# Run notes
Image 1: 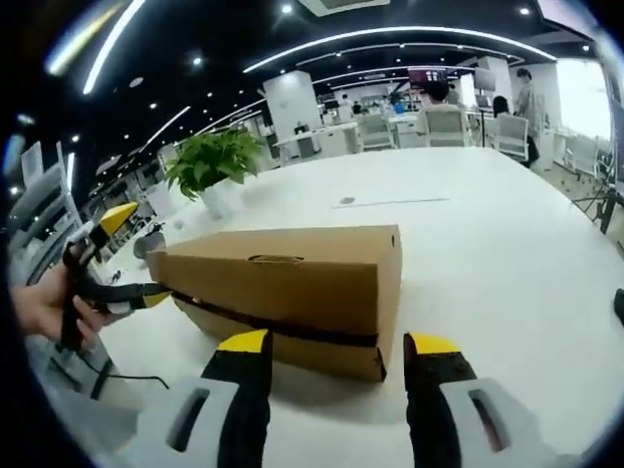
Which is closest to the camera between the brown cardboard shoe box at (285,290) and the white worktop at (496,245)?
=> the brown cardboard shoe box
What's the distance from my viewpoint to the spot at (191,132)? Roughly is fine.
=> approx. 564 cm
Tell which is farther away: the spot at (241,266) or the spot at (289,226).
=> the spot at (289,226)
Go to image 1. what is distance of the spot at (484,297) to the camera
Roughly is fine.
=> approx. 19 cm
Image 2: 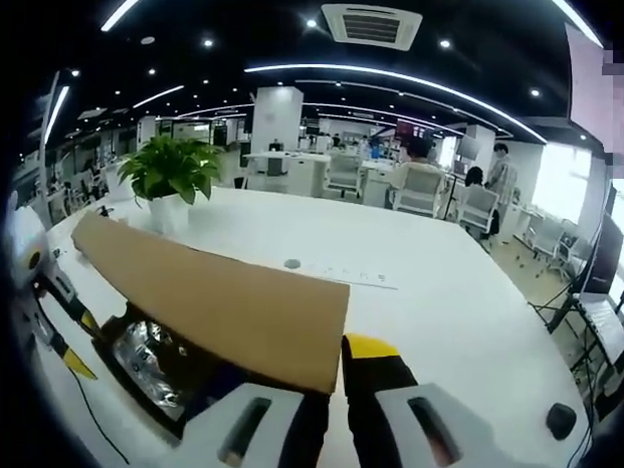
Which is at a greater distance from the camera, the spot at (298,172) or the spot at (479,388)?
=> the spot at (298,172)
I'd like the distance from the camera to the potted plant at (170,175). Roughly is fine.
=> approx. 49 cm
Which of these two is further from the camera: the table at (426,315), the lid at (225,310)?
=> the table
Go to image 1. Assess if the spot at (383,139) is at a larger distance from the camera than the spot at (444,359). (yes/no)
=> yes
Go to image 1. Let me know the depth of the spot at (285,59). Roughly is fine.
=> approx. 361 cm
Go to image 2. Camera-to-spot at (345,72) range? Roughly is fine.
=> approx. 361 cm
